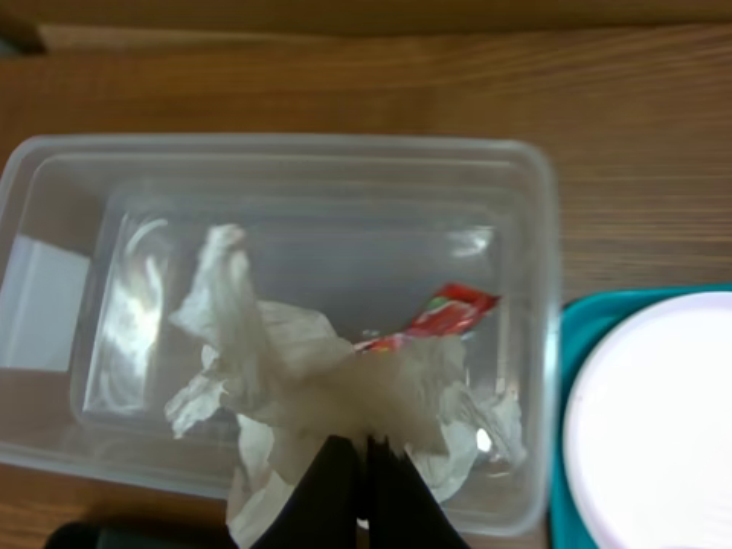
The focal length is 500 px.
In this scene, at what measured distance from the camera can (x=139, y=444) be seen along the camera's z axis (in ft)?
1.119

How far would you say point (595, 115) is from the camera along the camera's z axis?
357 mm

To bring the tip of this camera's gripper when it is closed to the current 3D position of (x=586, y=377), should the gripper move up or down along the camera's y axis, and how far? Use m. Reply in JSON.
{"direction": "down", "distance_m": 0.029}

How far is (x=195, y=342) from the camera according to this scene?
14.40 inches

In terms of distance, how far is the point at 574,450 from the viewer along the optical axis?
297 mm

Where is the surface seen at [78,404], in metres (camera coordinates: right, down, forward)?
(-0.207, 0.094, 0.353)

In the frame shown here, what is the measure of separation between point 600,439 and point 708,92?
253 millimetres

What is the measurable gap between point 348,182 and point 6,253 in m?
0.213

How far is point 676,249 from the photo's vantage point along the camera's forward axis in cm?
32.6

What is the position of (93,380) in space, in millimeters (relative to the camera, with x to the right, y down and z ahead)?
(-200, 78, 361)

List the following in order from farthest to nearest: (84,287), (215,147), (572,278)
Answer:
(84,287), (572,278), (215,147)

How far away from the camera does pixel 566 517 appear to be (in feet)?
0.973

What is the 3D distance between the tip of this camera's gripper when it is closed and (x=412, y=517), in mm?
35

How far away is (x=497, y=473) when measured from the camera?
0.296 metres

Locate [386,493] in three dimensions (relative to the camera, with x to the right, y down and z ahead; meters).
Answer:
(0.003, 0.030, 0.067)

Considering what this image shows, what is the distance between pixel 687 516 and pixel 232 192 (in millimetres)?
359

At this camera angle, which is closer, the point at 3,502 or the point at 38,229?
the point at 38,229

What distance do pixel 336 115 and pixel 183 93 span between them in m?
0.138

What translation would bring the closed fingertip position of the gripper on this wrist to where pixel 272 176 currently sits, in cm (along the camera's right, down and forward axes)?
(-5.8, -9.6, 21.6)

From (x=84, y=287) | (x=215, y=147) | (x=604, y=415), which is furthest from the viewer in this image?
(x=84, y=287)

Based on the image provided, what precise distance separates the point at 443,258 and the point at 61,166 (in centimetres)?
25.9

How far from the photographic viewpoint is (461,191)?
301 millimetres

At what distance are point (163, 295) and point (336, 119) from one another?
19.1cm

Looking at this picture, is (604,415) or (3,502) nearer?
(604,415)

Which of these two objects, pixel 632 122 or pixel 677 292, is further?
pixel 632 122

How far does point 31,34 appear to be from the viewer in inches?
18.95

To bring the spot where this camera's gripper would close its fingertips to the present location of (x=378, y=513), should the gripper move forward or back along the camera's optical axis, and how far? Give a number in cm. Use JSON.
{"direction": "back", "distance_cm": 3.2}
